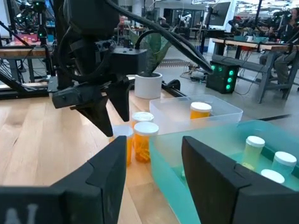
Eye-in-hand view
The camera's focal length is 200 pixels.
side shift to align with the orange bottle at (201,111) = Right by 5.7in
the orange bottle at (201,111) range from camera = 18.6in
